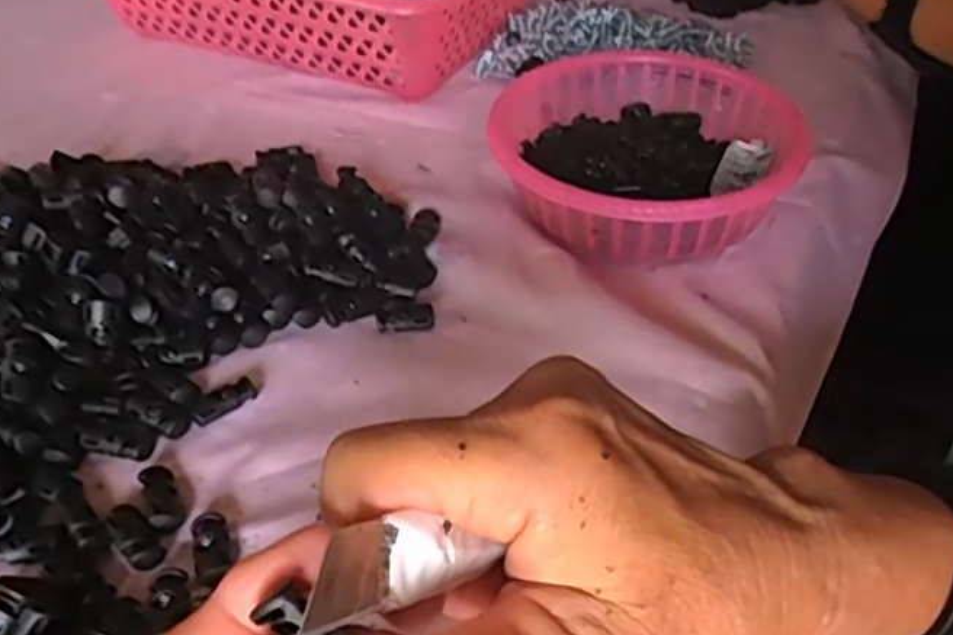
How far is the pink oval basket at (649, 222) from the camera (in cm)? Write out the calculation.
Edge pixels: (489, 144), (813, 144)
Physical size ~ 18.5 cm
Size in the image = 813 - 489 = 324 px
Focal length ~ 880 px
Distance from the camera = focal length * physical size / size in the image = 880 * 18.5 / 324 = 50.2 cm
